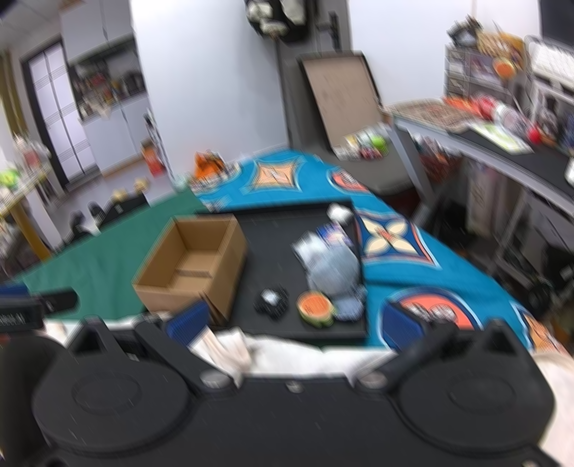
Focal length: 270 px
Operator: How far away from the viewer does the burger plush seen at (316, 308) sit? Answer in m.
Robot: 0.419 m.
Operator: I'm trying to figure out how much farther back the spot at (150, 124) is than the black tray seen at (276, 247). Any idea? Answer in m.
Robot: 1.063 m.
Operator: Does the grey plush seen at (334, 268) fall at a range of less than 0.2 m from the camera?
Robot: Nope.
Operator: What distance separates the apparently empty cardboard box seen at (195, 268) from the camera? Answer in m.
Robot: 0.542 m.
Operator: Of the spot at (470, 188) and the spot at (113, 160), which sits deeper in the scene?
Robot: The spot at (113, 160).
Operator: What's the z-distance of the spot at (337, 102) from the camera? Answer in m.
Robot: 0.993 m.
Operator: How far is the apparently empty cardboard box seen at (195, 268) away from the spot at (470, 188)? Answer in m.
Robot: 0.808 m.
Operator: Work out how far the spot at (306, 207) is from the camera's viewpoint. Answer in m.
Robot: 0.644 m.
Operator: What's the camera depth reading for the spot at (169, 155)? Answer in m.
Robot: 1.714 m.
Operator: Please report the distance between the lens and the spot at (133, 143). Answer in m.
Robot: 2.341 m.
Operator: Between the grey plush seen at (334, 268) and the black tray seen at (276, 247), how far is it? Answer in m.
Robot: 0.189 m.
